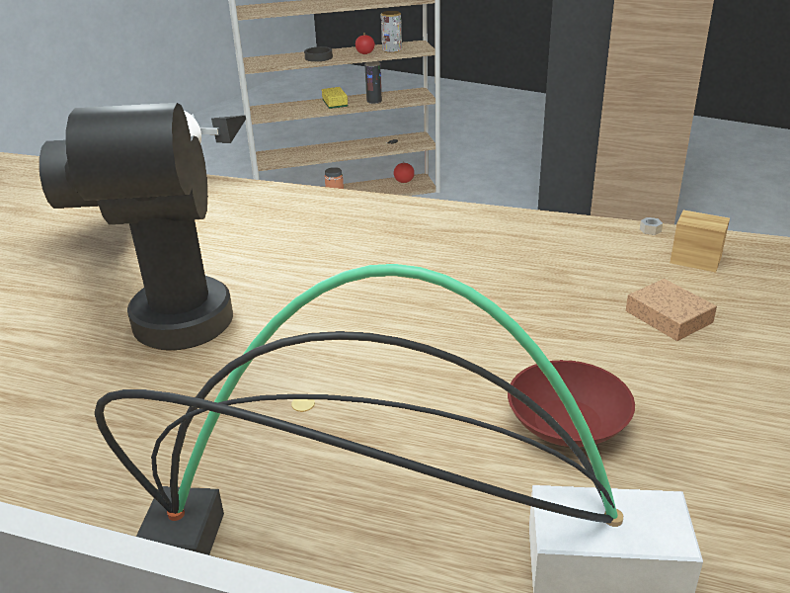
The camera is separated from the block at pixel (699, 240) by 98.9 centimetres.
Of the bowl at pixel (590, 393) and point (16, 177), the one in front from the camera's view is the bowl at pixel (590, 393).
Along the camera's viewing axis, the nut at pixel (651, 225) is 108.3 centimetres out.
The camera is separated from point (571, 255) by 104.8 centimetres.
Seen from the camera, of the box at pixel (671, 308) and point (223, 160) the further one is point (223, 160).
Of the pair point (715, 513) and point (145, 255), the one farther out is point (145, 255).
